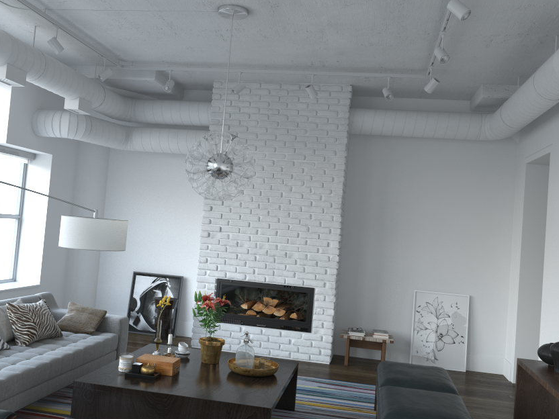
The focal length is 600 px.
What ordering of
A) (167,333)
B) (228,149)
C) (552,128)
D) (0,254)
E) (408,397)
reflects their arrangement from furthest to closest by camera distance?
(0,254) → (167,333) → (552,128) → (228,149) → (408,397)

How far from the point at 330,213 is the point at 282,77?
166cm

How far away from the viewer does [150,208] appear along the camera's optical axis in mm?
7848

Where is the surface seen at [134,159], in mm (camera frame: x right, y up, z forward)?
(-1939, 670, 7910)

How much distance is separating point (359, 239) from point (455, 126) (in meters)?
1.76

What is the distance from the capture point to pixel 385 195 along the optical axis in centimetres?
739

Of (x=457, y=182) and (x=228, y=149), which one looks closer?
(x=228, y=149)

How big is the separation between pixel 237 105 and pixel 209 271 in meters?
2.01

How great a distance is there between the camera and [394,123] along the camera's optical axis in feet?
22.7

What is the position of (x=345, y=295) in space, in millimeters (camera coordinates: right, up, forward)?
(807, -1057, 7413)

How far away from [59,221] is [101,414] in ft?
13.6

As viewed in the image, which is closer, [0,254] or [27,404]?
[27,404]

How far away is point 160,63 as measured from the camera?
660 cm

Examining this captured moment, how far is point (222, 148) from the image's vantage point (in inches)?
189

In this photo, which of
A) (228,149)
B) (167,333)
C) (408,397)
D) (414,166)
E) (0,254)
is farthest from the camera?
(0,254)

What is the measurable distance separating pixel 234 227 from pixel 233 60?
1.97 metres

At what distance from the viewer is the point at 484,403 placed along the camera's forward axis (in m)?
5.76

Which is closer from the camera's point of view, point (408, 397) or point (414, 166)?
point (408, 397)

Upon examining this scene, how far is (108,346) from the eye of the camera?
208 inches

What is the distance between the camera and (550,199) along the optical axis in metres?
5.71

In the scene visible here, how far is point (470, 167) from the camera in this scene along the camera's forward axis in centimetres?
724

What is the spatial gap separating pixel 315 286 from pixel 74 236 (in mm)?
3654

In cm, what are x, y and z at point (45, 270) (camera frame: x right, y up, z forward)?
(-285, -75, 719)
